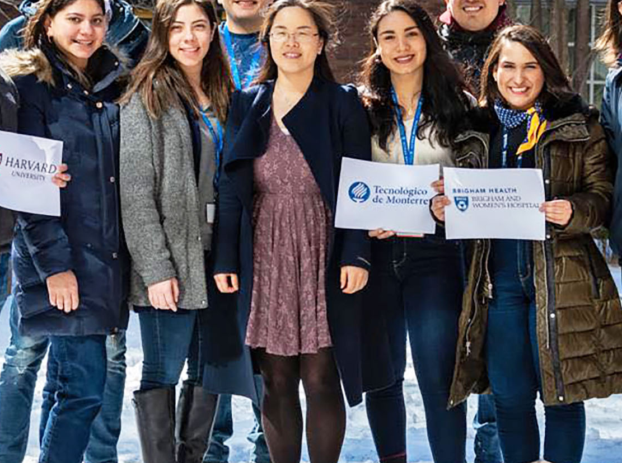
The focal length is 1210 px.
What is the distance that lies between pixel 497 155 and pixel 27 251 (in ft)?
6.29

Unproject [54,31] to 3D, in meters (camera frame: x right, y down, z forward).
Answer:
(-1.03, -0.80, 4.86)

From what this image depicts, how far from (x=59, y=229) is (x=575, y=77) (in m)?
8.90

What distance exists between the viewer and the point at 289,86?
500 cm

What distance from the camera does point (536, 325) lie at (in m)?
4.76

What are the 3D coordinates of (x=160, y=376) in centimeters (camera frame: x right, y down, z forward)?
(-62, 60, 500)

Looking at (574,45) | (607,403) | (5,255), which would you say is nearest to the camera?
(5,255)

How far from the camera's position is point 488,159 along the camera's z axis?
4.95 meters

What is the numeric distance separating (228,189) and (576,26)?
9.02 meters

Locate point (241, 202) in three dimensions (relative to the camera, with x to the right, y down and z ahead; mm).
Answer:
(-279, -118, 4882)

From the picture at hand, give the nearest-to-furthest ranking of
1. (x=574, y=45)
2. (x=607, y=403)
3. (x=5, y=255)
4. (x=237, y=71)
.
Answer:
1. (x=5, y=255)
2. (x=237, y=71)
3. (x=607, y=403)
4. (x=574, y=45)

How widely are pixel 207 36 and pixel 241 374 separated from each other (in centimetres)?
142

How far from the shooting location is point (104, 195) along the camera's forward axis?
481 cm

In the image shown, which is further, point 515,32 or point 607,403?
point 607,403

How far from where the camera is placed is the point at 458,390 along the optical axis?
15.9 ft

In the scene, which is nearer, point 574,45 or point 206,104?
point 206,104

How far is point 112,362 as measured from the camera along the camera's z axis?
5.35 meters

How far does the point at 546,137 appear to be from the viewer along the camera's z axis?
4812mm

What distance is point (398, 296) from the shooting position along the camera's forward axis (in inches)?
199

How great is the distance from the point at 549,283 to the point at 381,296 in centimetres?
70

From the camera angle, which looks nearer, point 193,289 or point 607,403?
point 193,289

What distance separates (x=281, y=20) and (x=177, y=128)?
61 cm

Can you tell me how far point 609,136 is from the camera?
16.3 feet
